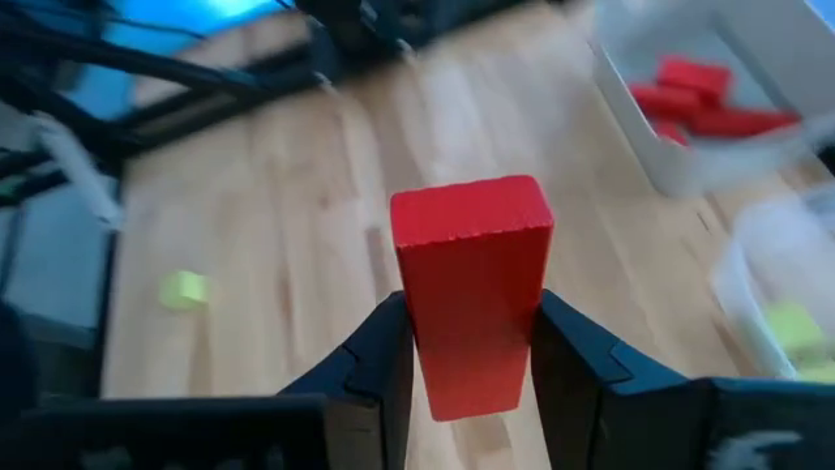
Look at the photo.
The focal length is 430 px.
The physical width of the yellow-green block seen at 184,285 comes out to 5 centimetres.
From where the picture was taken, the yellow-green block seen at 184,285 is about 45 centimetres away.
